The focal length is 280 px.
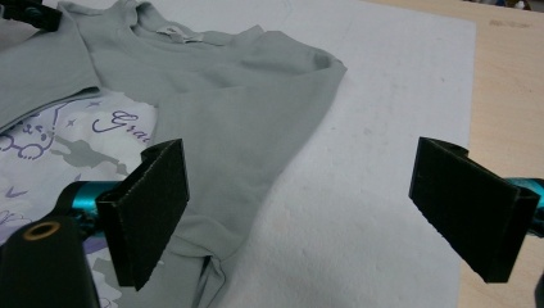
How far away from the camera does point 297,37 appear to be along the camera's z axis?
295 mm

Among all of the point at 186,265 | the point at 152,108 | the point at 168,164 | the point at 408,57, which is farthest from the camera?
the point at 408,57

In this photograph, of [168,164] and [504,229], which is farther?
[168,164]

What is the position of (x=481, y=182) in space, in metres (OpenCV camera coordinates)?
(0.055, 0.008, 0.072)

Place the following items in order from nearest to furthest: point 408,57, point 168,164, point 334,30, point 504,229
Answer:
point 504,229 → point 168,164 → point 408,57 → point 334,30

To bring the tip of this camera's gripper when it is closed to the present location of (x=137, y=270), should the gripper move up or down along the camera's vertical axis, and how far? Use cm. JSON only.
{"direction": "down", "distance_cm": 2.2}

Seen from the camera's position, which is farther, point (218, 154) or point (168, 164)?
point (218, 154)

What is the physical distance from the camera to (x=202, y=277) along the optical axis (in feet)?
0.532

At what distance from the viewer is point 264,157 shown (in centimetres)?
20.9

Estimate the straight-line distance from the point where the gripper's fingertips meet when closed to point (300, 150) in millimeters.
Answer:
100

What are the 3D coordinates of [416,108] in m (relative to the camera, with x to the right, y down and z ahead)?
(0.121, -0.038, 0.232)

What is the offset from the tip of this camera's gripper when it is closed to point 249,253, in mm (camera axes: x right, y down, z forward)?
(-22, 54, 57)

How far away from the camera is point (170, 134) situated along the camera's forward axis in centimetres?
22.5

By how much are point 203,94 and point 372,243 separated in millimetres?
182

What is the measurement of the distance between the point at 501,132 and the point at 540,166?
37mm

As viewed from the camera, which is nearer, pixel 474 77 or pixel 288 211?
pixel 288 211

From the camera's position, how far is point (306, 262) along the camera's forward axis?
0.541 ft

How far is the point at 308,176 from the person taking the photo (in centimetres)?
19.8

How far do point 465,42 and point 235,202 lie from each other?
28.0 cm

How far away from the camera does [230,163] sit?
207 millimetres

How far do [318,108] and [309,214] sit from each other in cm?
9.6

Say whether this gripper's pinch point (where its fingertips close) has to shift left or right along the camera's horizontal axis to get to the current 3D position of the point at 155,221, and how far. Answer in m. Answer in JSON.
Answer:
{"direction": "left", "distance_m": 0.041}

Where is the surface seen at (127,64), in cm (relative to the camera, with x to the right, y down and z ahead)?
(-14.6, -9.0, 28.1)

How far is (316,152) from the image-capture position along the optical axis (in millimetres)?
210

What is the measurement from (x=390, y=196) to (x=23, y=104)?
1.058ft

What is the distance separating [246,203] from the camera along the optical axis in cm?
18.8

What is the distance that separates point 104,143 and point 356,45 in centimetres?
25.0
